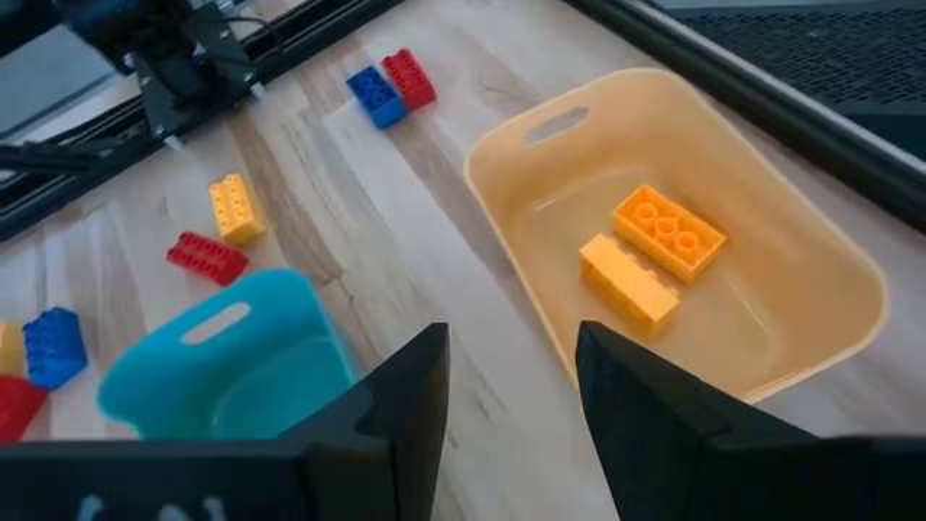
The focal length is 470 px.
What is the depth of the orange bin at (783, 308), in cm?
26.4
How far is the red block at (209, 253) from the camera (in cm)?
37.9
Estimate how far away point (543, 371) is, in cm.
29.8
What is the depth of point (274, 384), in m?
0.331
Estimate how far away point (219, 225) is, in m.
0.403
